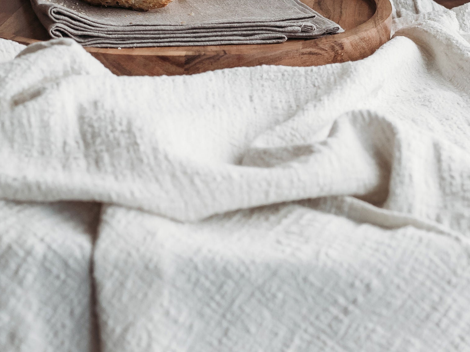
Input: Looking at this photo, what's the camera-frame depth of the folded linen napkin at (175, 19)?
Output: 92.7 centimetres
